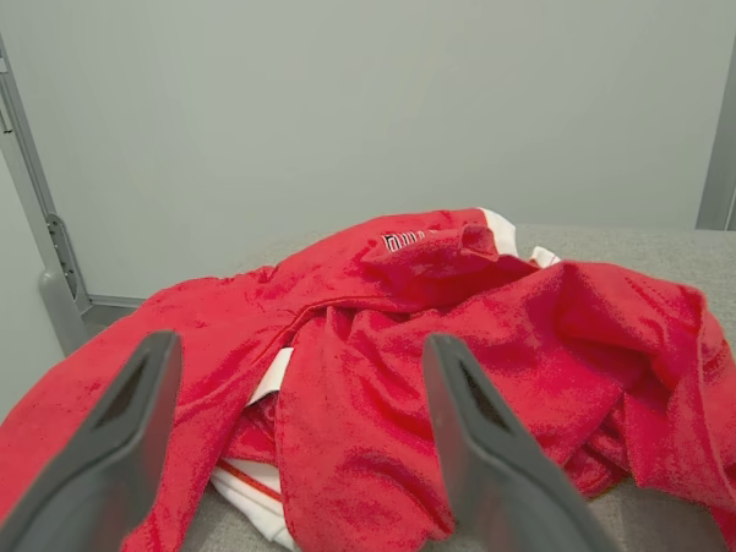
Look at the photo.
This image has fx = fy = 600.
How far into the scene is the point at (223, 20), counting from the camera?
Approximately 77.3cm

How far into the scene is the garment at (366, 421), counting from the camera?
Approximately 21.5cm

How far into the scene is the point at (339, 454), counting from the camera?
Approximately 21.1cm

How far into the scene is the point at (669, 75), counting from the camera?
Approximately 70.5cm

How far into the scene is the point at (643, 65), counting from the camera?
Approximately 70.6cm

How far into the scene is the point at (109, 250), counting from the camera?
Approximately 99.6cm

